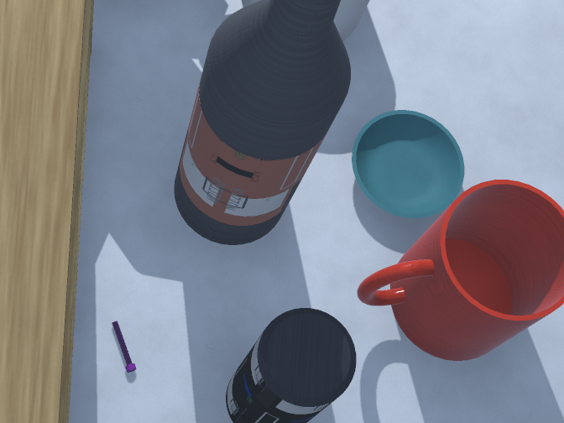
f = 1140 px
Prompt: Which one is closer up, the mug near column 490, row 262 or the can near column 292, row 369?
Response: the can

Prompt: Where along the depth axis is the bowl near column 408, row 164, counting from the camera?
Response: about 791 millimeters

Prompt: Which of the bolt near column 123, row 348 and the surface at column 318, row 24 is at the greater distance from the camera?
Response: the bolt near column 123, row 348

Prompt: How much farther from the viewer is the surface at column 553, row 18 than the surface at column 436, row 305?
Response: about 169 millimeters

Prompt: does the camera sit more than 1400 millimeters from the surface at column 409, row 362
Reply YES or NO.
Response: NO

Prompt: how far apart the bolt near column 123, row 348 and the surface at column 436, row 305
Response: about 195 millimeters

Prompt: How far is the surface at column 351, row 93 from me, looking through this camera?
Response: about 806 millimeters

